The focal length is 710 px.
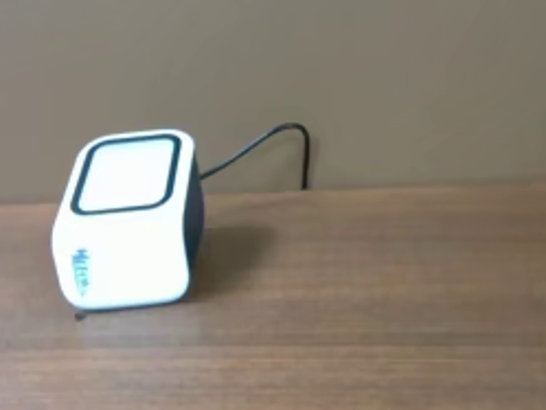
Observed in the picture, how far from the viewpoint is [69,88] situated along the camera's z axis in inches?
25.92

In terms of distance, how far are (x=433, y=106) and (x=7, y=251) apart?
37.3 centimetres

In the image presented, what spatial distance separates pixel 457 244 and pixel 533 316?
0.107 meters

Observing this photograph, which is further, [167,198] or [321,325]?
[167,198]

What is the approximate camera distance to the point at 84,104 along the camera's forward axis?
2.170 feet

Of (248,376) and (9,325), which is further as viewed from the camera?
(9,325)

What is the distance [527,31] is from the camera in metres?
0.542

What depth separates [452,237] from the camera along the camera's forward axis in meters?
0.524

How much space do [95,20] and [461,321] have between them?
0.397 m

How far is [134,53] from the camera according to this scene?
24.75 inches

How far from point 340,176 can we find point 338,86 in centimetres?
8.3

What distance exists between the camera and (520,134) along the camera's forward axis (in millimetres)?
579

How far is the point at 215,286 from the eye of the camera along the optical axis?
0.518 m

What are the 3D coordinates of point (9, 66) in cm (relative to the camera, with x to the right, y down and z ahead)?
(-22.5, -12.1, 66.2)

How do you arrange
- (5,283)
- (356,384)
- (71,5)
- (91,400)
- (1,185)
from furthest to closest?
1. (1,185)
2. (71,5)
3. (5,283)
4. (91,400)
5. (356,384)

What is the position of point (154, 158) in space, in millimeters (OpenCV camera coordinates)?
(-84, -34, 539)

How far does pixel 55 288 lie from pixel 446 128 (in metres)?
0.332

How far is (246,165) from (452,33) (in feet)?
0.710

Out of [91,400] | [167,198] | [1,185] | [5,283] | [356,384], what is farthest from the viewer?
[1,185]

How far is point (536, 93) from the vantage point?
56.1 centimetres

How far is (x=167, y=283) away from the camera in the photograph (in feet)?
1.641

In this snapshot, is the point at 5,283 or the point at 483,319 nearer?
the point at 483,319

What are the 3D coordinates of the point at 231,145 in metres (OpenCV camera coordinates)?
(-0.034, -0.053, 0.647)
